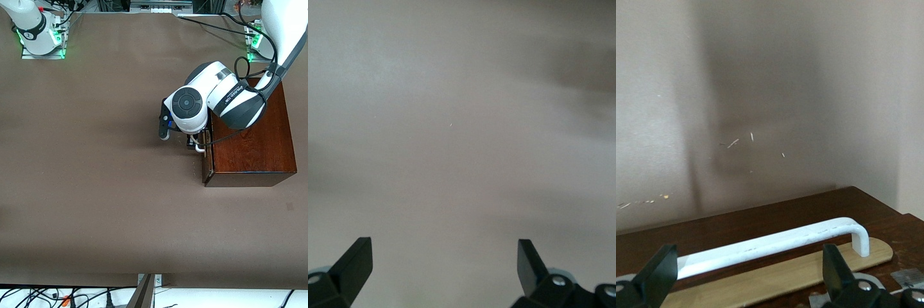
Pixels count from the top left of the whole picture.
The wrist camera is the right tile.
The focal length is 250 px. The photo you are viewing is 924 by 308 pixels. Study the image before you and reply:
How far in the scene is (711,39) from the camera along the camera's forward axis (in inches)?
10.58

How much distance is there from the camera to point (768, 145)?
31.2 centimetres

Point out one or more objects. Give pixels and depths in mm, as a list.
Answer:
- handle [770,244]: 164 mm

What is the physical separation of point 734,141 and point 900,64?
0.810ft

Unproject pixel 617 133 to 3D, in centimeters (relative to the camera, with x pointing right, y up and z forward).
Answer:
(-16.4, 2.2, 26.3)

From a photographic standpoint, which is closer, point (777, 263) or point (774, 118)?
point (777, 263)

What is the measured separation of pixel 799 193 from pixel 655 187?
182 mm

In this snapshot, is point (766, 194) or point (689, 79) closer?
point (689, 79)

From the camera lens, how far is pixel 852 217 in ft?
0.880

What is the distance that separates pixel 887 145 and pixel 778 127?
0.550 ft

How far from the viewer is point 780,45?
29.0cm

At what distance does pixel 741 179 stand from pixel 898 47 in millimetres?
270

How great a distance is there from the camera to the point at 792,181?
0.332 metres

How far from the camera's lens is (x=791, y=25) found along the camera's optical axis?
0.946 feet

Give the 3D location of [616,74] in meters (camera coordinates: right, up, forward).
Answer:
(-0.158, 0.082, 0.251)

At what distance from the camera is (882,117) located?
349 millimetres

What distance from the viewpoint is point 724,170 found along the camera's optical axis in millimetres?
304
